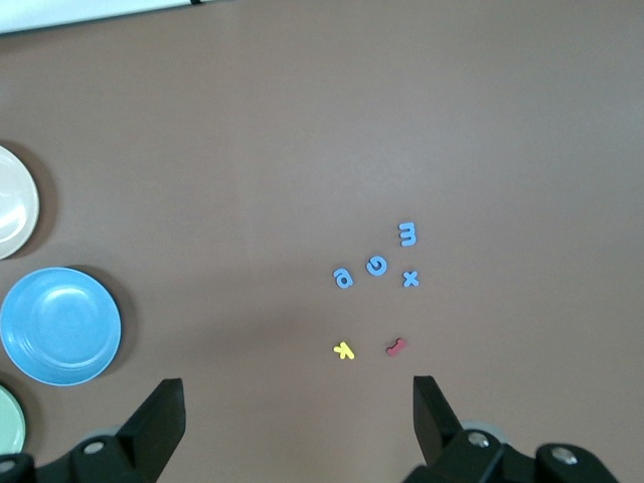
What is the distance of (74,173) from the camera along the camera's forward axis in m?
0.64

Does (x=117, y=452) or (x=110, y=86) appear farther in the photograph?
(x=110, y=86)

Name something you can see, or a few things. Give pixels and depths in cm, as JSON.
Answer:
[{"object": "blue plate", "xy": [60, 325], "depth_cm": 65.0}, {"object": "blue letters", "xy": [376, 265], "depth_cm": 64.1}]

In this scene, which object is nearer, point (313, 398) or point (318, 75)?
point (318, 75)

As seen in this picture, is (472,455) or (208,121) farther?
(208,121)

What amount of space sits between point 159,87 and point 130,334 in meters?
0.41

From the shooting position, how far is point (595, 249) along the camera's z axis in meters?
0.64

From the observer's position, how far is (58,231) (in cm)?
64.4

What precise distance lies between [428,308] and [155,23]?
0.64 metres

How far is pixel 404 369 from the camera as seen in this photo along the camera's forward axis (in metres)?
0.66

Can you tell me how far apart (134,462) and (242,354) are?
0.57 metres

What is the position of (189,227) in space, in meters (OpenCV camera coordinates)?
(-0.222, -0.025, 0.641)

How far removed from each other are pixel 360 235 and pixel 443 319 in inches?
7.76

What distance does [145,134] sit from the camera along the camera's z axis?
630mm

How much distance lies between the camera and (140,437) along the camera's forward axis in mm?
115

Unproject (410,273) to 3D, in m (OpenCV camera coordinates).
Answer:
(0.141, 0.050, 0.642)

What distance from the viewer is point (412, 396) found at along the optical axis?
66.1 cm

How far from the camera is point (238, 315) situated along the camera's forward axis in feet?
2.14
